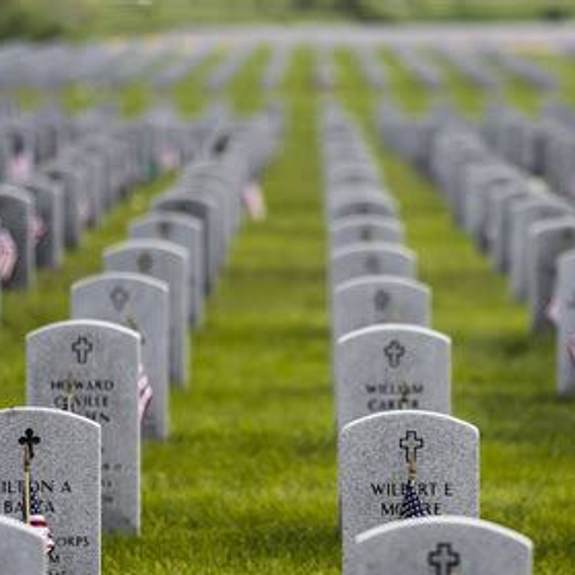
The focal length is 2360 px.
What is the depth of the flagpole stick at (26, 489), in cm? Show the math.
Edges: (27, 445), (26, 523)
Actual size ≈ 35.8 cm
Size in the image = √((27 − 26)² + (523 − 445)²) = 78 px
Distance from the camera = focal length × actual size / size in the image = 2360 × 35.8 / 78 = 1083.2 cm
